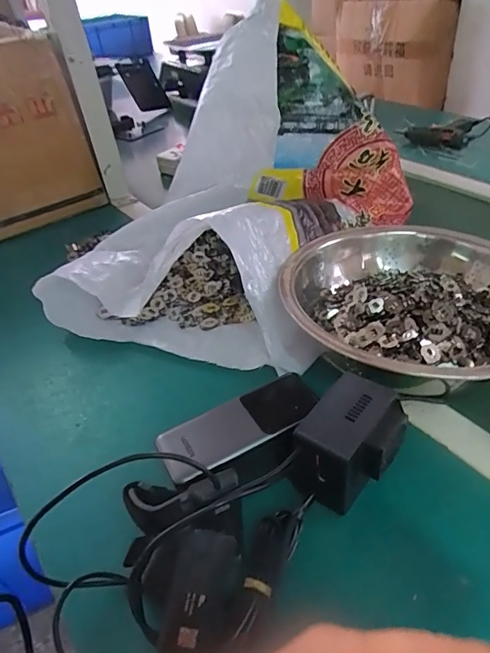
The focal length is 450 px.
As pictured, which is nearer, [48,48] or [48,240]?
[48,48]

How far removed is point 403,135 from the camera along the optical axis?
3.207ft

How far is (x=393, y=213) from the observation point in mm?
618

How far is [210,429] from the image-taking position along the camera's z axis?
344 mm

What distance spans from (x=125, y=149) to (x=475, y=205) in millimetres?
945

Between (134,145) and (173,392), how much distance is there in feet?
3.336

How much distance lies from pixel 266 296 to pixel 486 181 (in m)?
0.566

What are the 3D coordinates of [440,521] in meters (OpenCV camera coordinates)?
(0.144, 0.143, 0.311)

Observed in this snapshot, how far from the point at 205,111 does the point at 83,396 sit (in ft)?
1.533

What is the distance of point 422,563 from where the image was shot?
287 mm

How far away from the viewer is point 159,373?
1.561 ft

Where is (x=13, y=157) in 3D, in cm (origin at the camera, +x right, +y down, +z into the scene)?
(-35.0, -25.3, 75.3)

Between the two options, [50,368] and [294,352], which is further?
[50,368]

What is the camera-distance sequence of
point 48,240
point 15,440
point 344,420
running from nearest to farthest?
point 344,420 < point 15,440 < point 48,240

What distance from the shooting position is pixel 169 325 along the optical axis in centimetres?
54.3

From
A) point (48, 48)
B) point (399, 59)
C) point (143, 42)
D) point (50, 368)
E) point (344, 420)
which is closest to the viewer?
point (344, 420)

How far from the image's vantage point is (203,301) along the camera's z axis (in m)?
0.565

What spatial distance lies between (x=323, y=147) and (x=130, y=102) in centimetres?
126.6

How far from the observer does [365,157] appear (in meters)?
0.648

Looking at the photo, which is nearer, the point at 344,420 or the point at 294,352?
the point at 344,420

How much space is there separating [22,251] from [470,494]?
753mm

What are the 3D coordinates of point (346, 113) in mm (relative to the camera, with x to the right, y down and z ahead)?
(138, -284, 636)

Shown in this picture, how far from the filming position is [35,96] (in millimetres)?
718
